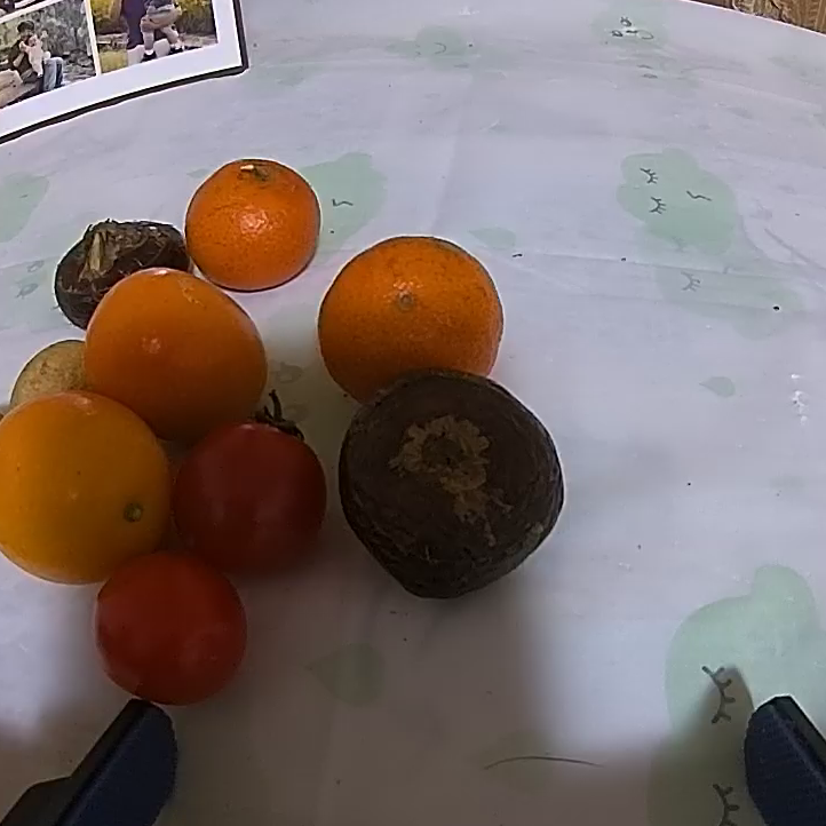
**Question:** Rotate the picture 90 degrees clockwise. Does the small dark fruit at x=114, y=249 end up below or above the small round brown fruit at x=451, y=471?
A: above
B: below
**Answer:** A: above

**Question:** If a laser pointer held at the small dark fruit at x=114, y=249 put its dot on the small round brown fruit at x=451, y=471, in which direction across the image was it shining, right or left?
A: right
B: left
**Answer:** A: right

